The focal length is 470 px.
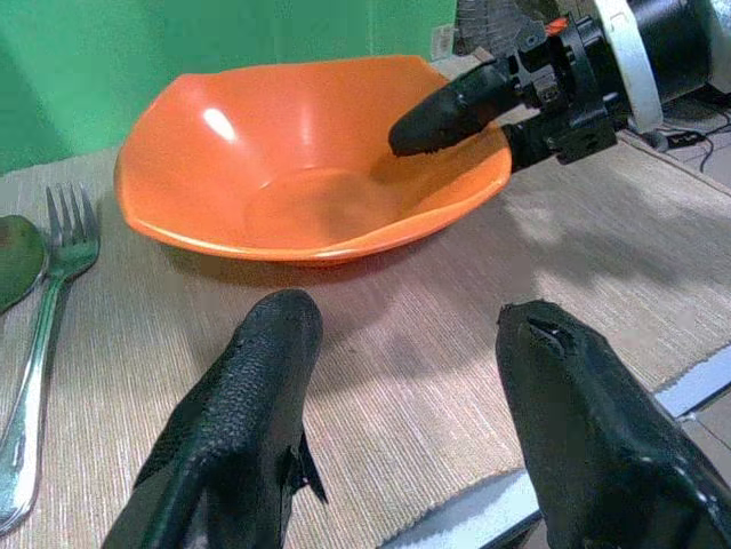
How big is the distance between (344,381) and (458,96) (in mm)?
146

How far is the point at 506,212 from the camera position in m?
0.271

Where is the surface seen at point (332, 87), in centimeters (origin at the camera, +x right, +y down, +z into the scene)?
(-2.3, -12.2, 29.9)

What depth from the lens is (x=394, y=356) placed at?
204 mm

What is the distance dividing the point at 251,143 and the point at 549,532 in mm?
269

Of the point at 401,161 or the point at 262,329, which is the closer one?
the point at 262,329

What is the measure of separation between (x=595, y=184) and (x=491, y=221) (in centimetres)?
7.6

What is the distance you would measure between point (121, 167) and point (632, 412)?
0.767ft

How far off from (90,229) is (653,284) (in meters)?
0.314

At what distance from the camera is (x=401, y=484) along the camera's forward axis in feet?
0.539

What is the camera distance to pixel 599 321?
0.210m

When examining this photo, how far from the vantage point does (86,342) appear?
0.725 ft

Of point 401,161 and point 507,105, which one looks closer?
point 507,105

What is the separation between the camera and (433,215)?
0.186 metres

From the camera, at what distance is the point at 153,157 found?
24.2 cm

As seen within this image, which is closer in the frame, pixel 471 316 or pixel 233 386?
pixel 233 386

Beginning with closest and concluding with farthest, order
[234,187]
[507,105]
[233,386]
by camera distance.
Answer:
[233,386] → [507,105] → [234,187]

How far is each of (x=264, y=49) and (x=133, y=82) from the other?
0.323ft

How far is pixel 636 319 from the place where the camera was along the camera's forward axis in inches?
8.24

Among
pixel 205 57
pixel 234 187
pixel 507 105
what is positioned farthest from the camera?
pixel 205 57

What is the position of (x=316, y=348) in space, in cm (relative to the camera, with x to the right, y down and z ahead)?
(-1.1, 1.6, 10.1)

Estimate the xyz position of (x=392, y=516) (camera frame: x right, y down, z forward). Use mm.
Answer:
(8, 81, 156)

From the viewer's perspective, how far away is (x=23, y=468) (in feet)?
0.581
